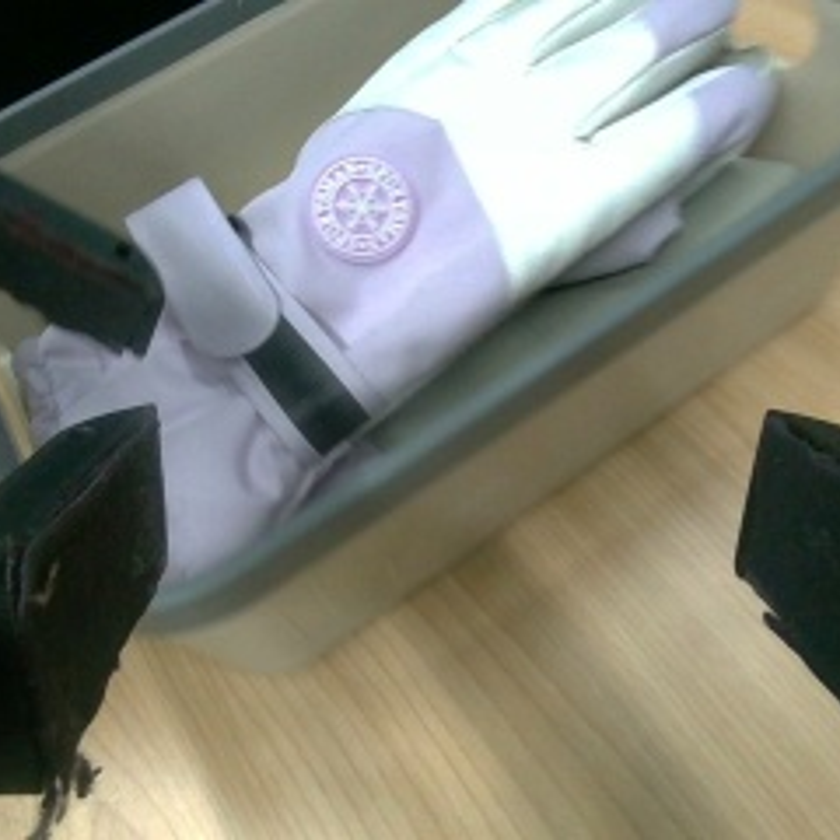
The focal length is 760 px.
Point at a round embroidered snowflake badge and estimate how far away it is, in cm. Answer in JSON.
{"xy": [358, 194], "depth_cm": 20.9}
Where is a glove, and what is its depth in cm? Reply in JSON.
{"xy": [505, 166], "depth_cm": 20.5}
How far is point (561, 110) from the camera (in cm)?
20.7
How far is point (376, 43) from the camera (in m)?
0.295
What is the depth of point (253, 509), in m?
0.181
